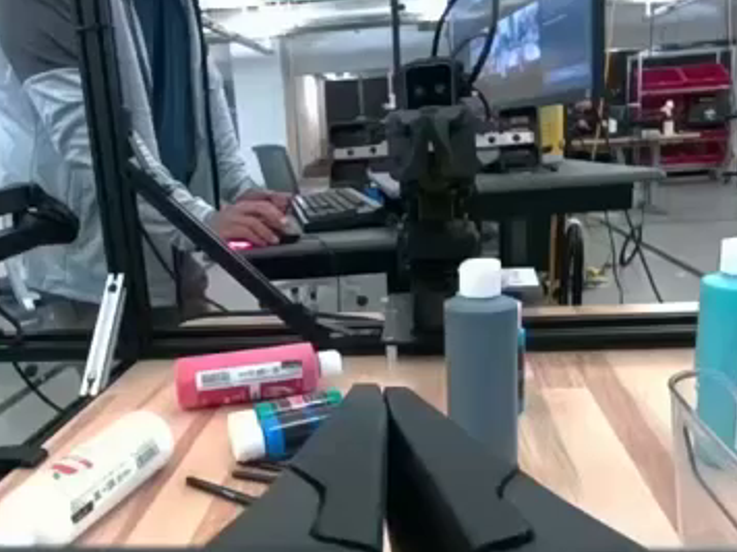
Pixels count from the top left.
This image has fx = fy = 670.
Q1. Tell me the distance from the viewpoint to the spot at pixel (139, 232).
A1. 77.5 cm

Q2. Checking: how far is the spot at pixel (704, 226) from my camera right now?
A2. 531.3 cm

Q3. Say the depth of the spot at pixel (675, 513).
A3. 44.7 cm

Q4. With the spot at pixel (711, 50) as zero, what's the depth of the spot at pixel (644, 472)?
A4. -471.7 cm

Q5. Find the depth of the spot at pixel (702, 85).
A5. 528.5 cm

